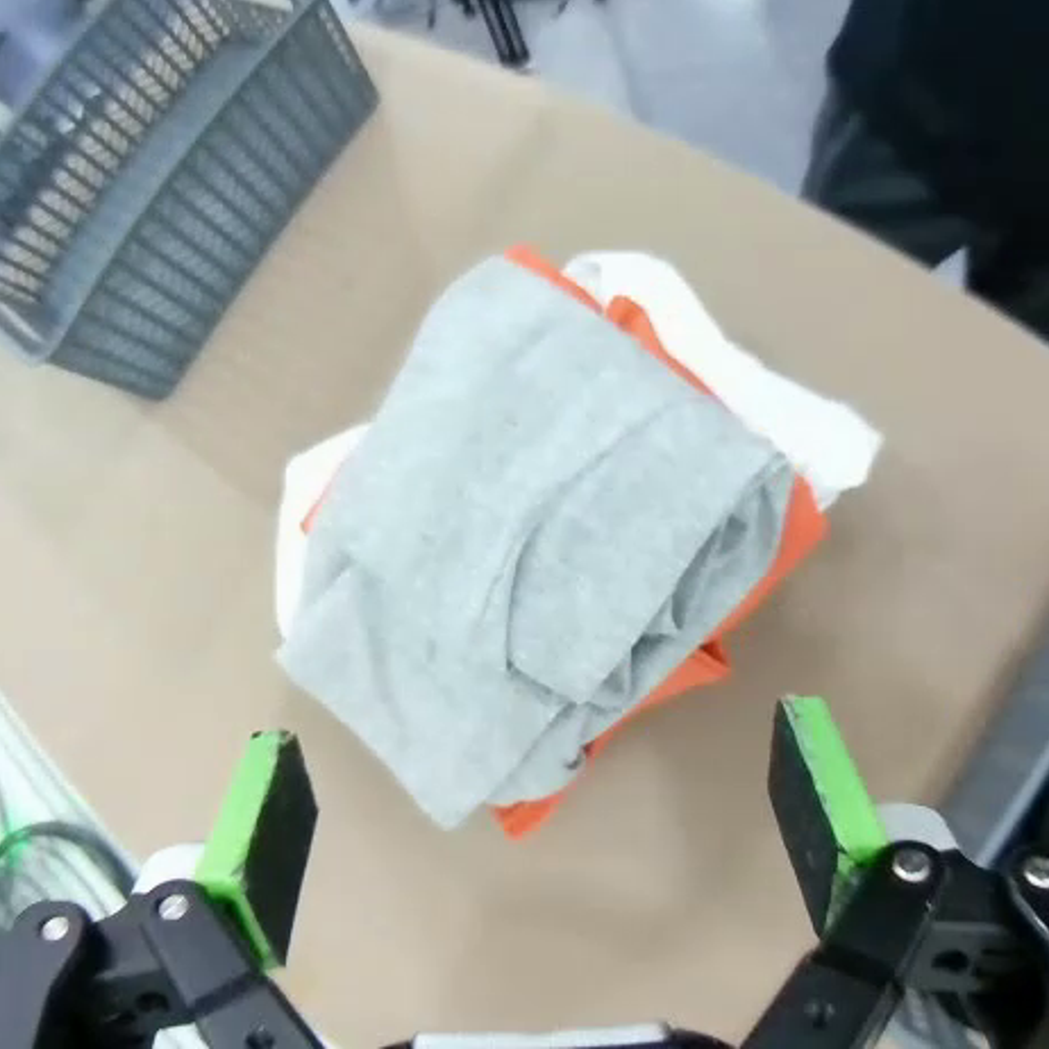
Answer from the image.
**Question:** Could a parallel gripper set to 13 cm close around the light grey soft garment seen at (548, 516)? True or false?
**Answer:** False

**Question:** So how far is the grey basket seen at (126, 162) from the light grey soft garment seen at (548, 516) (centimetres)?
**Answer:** ~53.5 cm

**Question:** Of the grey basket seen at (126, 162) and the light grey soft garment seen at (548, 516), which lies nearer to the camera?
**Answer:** The light grey soft garment

